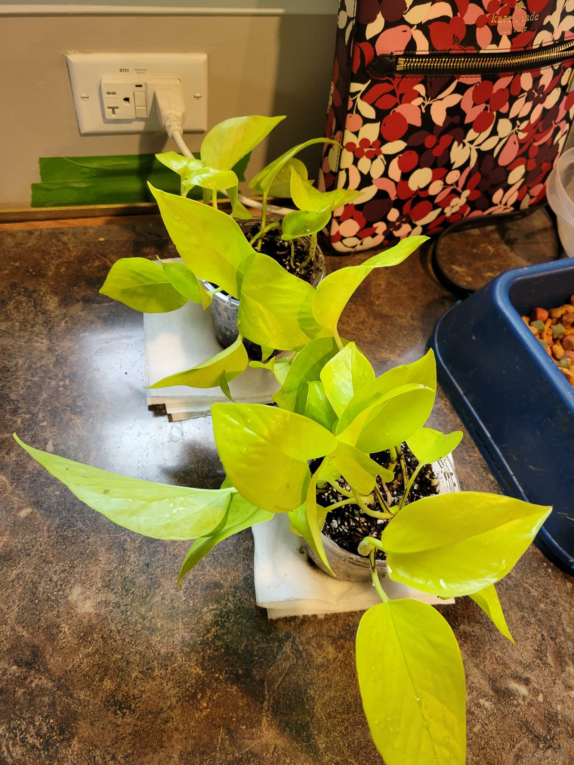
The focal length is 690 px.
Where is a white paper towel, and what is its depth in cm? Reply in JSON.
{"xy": [307, 581], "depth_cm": 45.1}
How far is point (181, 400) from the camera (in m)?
0.524
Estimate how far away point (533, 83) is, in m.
0.580
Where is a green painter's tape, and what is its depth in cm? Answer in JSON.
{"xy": [106, 180], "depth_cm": 62.0}
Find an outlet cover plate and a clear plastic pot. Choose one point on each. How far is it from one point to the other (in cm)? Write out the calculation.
Outlet cover plate: pixel (136, 71), depth ≈ 55.8 cm
Clear plastic pot: pixel (360, 563), depth ≈ 40.9 cm
Difference across the image ≈ 39.4 cm
Depth difference = 55.8 - 40.9 = 14.9 cm
Straight-line distance = sqrt(difference across the image^2 + depth difference^2) = sqrt(39.4^2 + 14.9^2) = 42.1 cm
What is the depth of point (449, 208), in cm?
64.2
